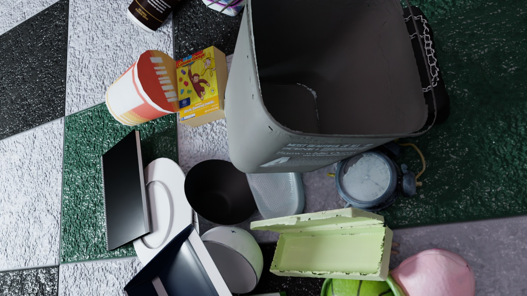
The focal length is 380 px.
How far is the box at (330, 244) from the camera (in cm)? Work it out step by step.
Opposite edges: (250, 228), (392, 236)
Physical span ≈ 18.9 cm
Span in the image = √((392 − 250)² + (236 − 228)²) = 142 px
Distance from the camera = focal length × physical span ÷ span in the image = 380 × 18.9 ÷ 142 = 50.6 cm
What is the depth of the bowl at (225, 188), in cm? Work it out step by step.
Opposite edges: (184, 193), (252, 193)
Physical span ≈ 11.2 cm
Span in the image = 252 − 184 = 68 px
Distance from the camera = focal length × physical span ÷ span in the image = 380 × 11.2 ÷ 68 = 62.6 cm
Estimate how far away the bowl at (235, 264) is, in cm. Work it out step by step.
Opposite edges: (217, 226), (252, 290)
Physical span ≈ 11.5 cm
Span in the image = √((252 − 217)² + (290 − 226)²) = 73 px
Distance from the camera = focal length × physical span ÷ span in the image = 380 × 11.5 ÷ 73 = 59.9 cm
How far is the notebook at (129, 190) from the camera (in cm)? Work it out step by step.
Opposite edges: (122, 138), (129, 242)
Physical span ≈ 20.8 cm
Span in the image = √((129 − 122)² + (242 − 138)²) = 104 px
Distance from the camera = focal length × physical span ÷ span in the image = 380 × 20.8 ÷ 104 = 76.0 cm
